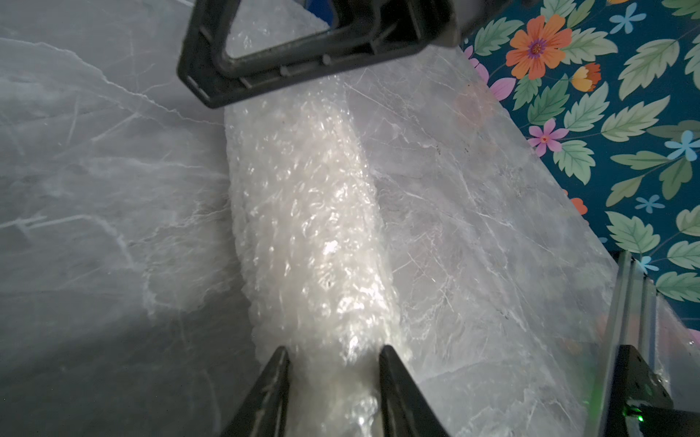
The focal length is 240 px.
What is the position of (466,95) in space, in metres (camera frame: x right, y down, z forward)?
(0.193, -0.176, 0.370)

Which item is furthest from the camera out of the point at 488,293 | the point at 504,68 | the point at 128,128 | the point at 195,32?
the point at 504,68

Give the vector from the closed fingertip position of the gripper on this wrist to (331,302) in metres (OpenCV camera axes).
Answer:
(-0.003, -0.021, -0.003)

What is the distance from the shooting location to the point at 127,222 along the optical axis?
12.4 cm

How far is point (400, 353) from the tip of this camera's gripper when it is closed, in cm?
2.6

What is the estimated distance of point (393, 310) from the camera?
104 millimetres

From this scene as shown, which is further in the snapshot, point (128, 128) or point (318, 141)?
point (128, 128)

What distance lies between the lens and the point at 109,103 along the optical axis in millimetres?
142

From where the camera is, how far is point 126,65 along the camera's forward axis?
0.509ft

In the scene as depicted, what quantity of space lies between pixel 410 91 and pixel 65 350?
346mm

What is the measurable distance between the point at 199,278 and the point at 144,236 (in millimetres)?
33

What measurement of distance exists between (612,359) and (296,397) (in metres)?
0.386

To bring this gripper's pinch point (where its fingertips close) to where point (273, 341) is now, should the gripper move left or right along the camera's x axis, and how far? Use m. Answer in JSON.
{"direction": "left", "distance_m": 0.025}

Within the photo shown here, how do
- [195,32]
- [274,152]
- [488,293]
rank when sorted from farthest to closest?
[488,293] > [274,152] > [195,32]

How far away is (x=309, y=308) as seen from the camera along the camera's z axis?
0.091 m

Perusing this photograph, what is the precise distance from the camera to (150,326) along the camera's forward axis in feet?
0.371

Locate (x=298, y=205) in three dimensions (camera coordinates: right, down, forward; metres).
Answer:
(-0.017, -0.005, 0.102)

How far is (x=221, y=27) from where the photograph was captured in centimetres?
8.4

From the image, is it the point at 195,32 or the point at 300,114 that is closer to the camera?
the point at 195,32

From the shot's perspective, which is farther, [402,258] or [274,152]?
[402,258]

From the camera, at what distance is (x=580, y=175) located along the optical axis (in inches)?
17.07

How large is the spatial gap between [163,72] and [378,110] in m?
0.185

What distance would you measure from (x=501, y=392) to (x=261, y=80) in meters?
0.253

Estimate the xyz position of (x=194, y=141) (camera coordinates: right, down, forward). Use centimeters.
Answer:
(-9.2, -4.7, 15.5)

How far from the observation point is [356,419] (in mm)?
82

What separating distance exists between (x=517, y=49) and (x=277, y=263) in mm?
580

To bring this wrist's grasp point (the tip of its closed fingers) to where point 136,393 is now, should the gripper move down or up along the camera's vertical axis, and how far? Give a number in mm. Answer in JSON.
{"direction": "down", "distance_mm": 19}
